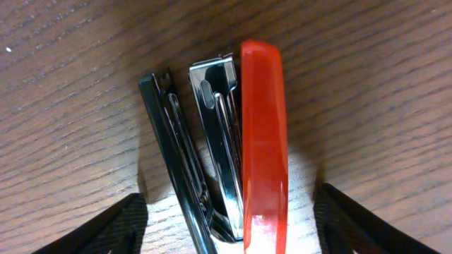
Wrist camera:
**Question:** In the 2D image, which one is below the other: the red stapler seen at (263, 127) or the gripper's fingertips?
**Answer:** the gripper's fingertips

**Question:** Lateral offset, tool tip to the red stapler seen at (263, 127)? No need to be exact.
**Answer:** right by 11 millimeters

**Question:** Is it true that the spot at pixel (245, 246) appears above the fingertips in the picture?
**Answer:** no

